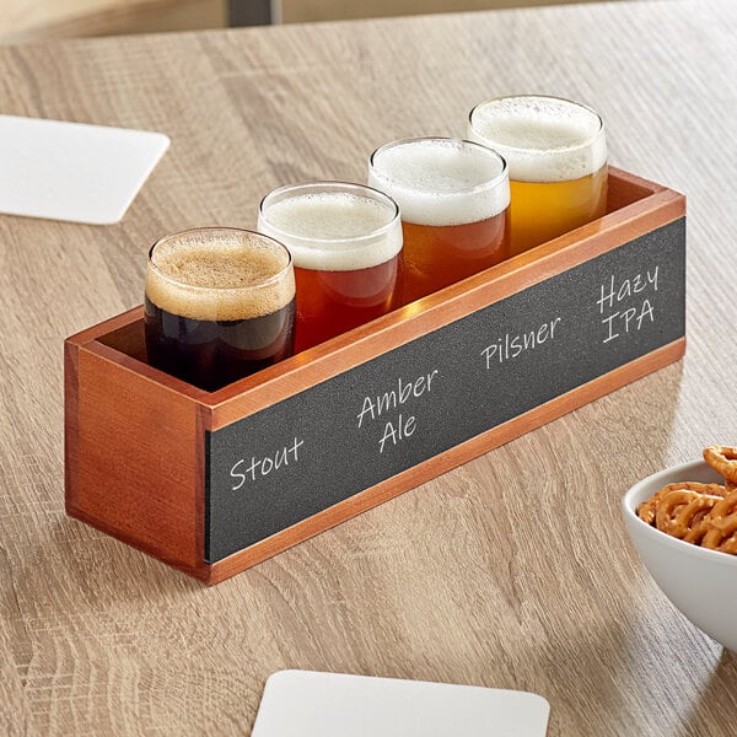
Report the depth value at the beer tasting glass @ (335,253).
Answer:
About 38.0 inches
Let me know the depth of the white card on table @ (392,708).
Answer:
About 34.8 inches
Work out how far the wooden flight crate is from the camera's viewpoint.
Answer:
About 38.2 inches
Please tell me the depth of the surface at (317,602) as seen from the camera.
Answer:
About 36.9 inches
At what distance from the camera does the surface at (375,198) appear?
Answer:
About 39.3 inches
